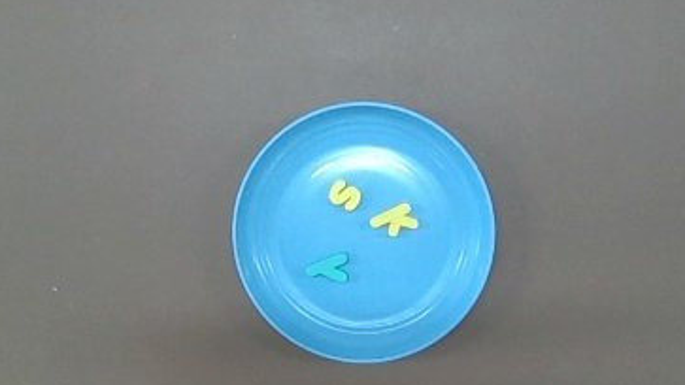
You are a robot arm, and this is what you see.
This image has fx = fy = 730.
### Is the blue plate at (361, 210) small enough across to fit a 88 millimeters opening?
no

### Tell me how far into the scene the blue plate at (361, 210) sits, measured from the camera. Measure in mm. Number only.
567

